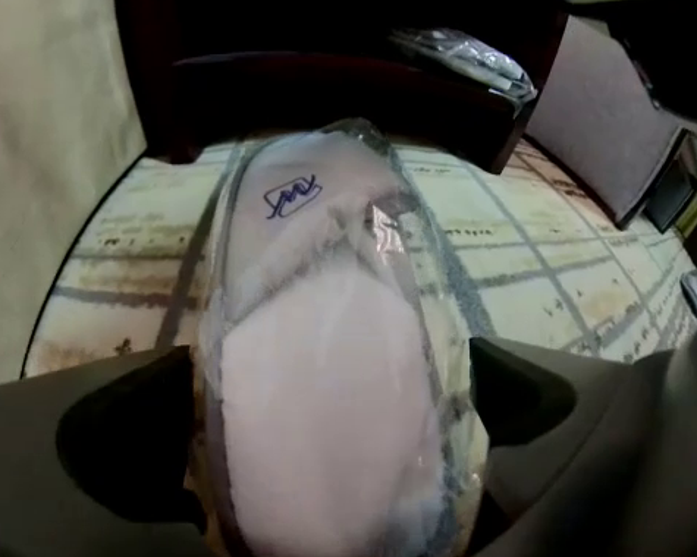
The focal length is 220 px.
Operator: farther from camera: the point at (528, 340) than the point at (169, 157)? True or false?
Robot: False
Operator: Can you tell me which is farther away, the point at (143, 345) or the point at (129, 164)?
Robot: point at (129, 164)
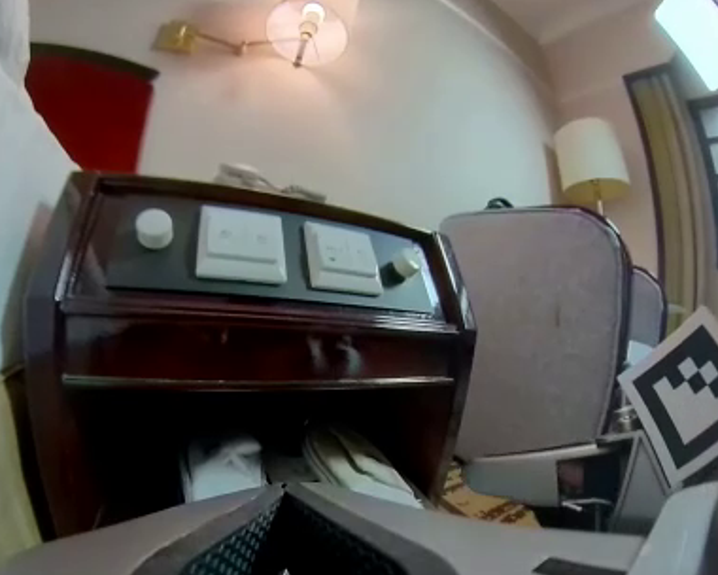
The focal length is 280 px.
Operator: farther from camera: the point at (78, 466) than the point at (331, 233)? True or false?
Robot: False
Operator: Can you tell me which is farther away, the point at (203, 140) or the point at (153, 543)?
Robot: point at (203, 140)
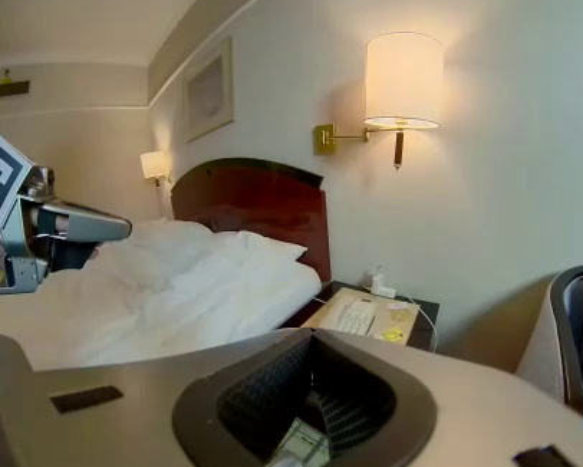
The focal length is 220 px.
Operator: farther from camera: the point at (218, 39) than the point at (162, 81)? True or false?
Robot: False
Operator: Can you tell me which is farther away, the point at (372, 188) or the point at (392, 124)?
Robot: point at (372, 188)
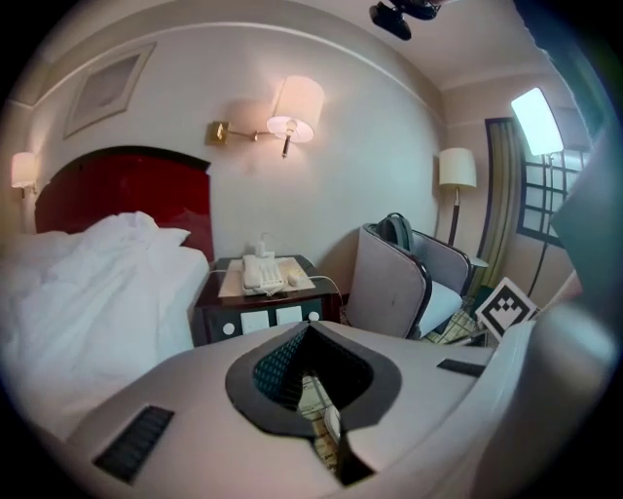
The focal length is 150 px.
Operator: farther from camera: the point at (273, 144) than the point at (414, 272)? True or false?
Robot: True
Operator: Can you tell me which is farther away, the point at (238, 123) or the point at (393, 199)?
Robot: point at (393, 199)
